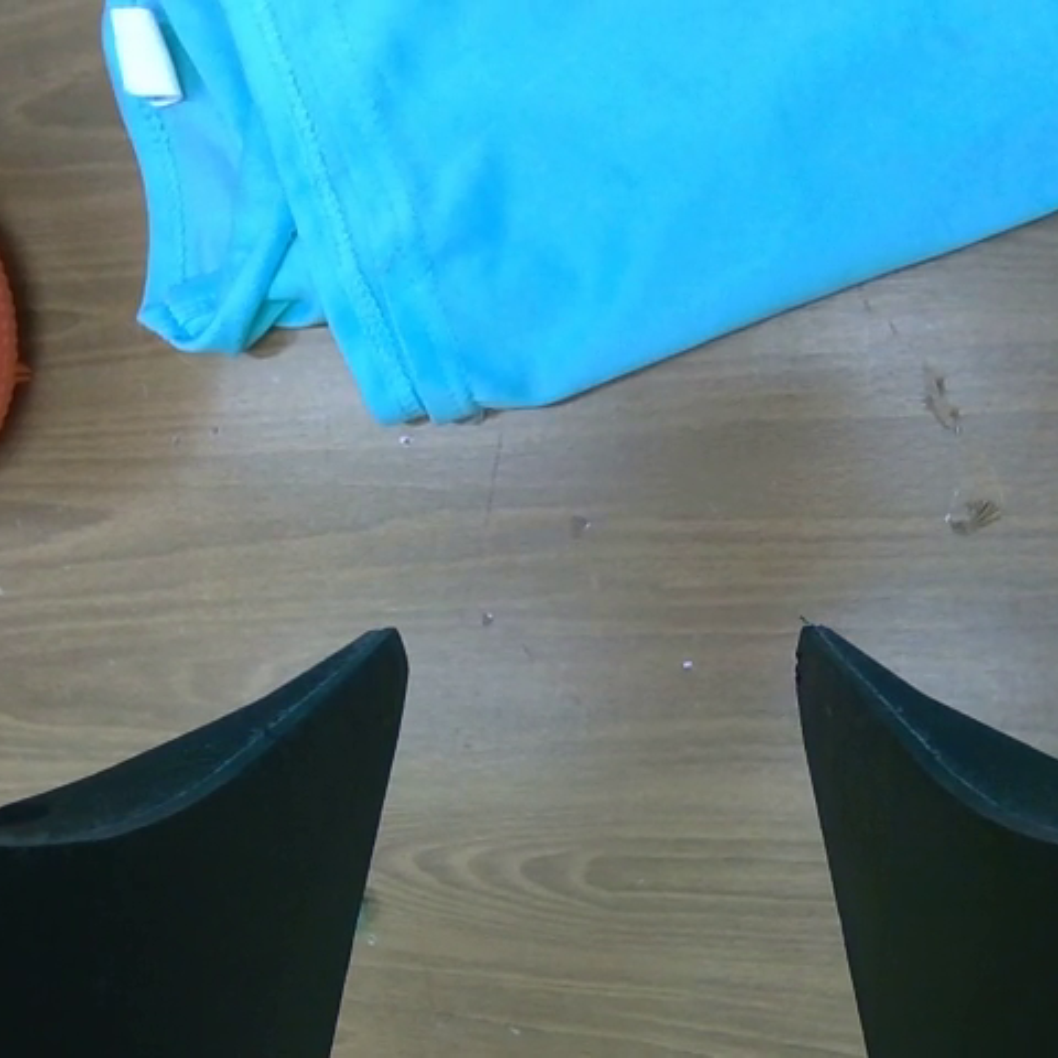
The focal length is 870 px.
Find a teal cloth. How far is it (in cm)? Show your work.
Location: (525, 199)
Edge pixels: (150, 211), (1048, 211)
Size in the image = 1048 - 150 = 898 px
Real size ~ 29.1 cm
Depth = focal length * real size / size in the image = 870 * 29.1 / 898 = 28.2 cm
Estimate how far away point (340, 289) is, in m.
0.267
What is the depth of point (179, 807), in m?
0.077
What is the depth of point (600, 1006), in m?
0.318
